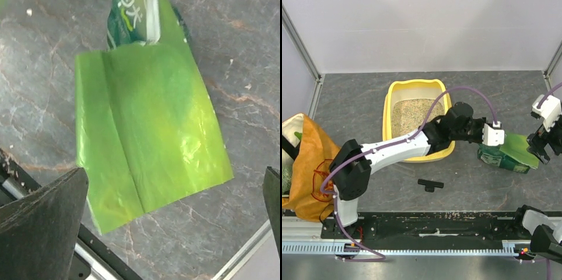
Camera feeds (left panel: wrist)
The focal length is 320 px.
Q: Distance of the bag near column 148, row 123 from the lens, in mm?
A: 238 mm.
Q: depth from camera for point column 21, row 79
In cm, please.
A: 43.5 cm.
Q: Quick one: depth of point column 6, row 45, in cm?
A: 42.9 cm.
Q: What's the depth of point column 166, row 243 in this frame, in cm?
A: 47.6 cm.
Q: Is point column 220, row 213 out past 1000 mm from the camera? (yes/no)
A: No.
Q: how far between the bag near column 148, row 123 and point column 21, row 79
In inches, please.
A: 10.3 in.
